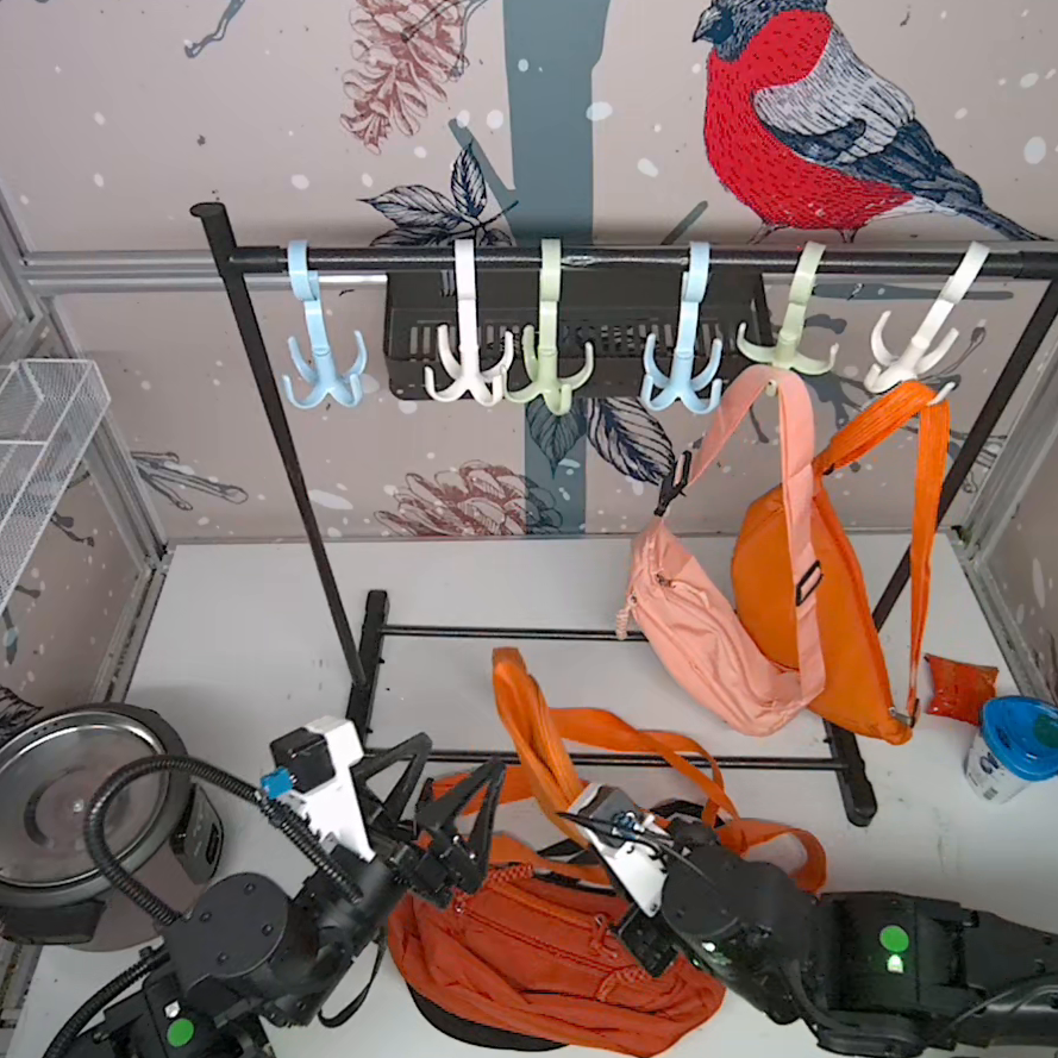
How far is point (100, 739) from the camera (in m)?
0.800
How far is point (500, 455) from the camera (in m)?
1.181
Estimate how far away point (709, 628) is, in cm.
95.6
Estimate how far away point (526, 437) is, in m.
1.159
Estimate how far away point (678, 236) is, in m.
0.960
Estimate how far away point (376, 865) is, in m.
0.565
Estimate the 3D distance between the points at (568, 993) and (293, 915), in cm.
38.7
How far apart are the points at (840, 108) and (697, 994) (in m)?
0.864
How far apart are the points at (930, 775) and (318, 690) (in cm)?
72.9
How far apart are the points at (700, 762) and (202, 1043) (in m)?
0.604
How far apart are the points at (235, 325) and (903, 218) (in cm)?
72.3
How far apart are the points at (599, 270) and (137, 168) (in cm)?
57.4
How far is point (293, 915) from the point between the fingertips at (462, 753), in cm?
18.1
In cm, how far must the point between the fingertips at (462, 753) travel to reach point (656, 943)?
19.2
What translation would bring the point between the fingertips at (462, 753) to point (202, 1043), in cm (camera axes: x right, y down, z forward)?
-14.6, 15.2, -12.0
